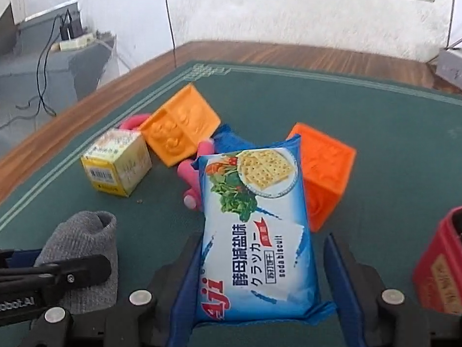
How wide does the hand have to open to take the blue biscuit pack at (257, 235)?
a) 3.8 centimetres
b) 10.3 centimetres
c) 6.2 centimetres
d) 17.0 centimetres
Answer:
a) 3.8 centimetres
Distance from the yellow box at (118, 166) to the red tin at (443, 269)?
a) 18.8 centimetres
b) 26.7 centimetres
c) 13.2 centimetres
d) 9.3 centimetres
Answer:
b) 26.7 centimetres
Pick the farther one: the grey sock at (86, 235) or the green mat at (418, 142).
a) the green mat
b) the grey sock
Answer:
a) the green mat
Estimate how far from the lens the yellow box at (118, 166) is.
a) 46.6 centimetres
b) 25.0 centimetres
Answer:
b) 25.0 centimetres
